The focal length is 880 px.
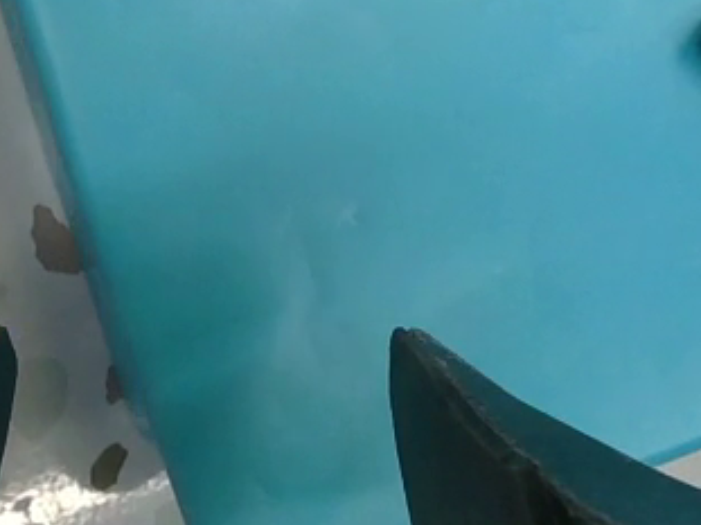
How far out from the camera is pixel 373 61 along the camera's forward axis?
181 mm

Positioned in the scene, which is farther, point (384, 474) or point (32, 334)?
point (32, 334)

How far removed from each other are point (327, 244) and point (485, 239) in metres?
0.034

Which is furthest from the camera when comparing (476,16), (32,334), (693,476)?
(693,476)

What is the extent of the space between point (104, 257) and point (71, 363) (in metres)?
0.074

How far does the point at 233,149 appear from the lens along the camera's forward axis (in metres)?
0.172

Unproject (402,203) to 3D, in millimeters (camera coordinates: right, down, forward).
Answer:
(10, -12, 184)

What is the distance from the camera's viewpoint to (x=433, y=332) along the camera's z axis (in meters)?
0.186

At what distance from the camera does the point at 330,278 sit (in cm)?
17.9

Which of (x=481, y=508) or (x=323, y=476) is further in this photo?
(x=323, y=476)

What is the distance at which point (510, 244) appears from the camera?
0.627ft

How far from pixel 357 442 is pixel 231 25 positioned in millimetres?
88

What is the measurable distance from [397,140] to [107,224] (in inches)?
2.43

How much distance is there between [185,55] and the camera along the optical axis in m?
0.169

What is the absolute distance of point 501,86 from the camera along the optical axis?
190 millimetres

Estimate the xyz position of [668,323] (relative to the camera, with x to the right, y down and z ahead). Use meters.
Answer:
(0.069, 0.013, 0.202)

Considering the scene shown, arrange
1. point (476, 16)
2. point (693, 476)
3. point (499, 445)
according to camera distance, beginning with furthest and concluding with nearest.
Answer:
point (693, 476), point (476, 16), point (499, 445)

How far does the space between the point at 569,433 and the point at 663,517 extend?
2.5cm

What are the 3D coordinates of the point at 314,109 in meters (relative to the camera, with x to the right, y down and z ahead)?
(-0.007, -0.031, 0.177)

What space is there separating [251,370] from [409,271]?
1.51 inches

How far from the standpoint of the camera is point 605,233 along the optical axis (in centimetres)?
19.8

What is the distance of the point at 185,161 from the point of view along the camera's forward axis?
6.68 inches

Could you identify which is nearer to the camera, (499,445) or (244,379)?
(499,445)
